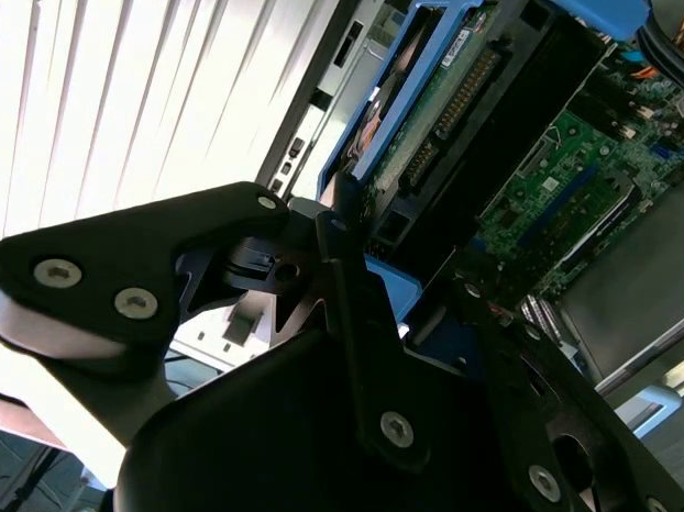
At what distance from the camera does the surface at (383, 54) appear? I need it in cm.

26.0 centimetres

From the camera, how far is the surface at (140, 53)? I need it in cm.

42.4 centimetres

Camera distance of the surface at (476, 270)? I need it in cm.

39.4 centimetres

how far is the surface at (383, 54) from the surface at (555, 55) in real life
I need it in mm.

171 millimetres

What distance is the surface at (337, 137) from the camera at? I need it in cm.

29.0 centimetres

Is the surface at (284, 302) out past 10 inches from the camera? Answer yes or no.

no

